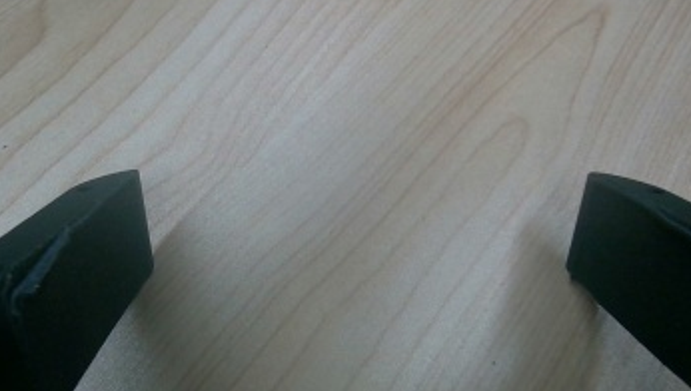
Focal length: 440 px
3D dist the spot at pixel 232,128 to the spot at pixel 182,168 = 19mm.
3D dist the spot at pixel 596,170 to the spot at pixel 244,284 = 111mm.
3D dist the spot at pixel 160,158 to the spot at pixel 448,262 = 90mm.
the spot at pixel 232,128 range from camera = 133mm.
